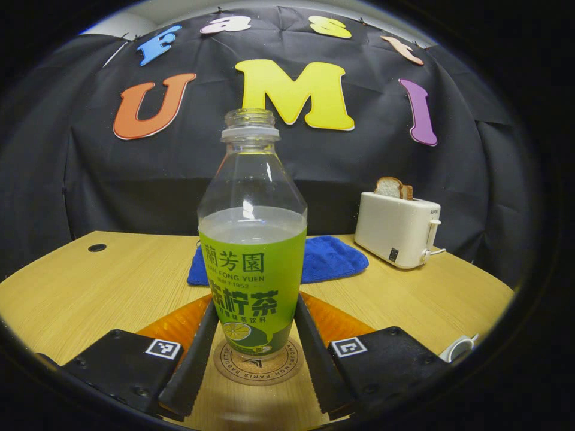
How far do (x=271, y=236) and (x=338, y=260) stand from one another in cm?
29.8

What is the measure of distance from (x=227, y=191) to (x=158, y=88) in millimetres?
628

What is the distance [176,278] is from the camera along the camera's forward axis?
252 mm

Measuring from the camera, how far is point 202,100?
398 millimetres

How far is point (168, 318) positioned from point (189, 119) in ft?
1.69

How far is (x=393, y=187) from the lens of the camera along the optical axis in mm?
402

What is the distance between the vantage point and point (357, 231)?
485 mm

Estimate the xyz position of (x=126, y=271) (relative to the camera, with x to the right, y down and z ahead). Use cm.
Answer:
(-27.3, 11.2, 23.1)

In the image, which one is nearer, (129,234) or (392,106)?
(129,234)

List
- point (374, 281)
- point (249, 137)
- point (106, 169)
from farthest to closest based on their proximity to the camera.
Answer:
1. point (106, 169)
2. point (374, 281)
3. point (249, 137)

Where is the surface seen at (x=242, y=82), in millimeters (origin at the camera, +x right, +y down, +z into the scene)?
(-102, -430, 407)

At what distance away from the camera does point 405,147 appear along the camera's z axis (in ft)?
1.75

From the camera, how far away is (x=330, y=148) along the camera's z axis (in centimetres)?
46.9

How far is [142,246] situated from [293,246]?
1.383 ft

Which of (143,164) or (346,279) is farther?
(143,164)

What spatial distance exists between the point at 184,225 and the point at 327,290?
1.290ft

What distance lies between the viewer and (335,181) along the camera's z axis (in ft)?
1.58

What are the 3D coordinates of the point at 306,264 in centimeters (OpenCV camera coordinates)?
(3.6, 9.8, 32.7)

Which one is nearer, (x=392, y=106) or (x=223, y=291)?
(x=223, y=291)

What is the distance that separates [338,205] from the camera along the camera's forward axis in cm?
50.8

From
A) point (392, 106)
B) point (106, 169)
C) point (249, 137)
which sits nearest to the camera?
point (249, 137)

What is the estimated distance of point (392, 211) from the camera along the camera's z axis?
1.198 ft

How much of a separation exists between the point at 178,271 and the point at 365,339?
305mm
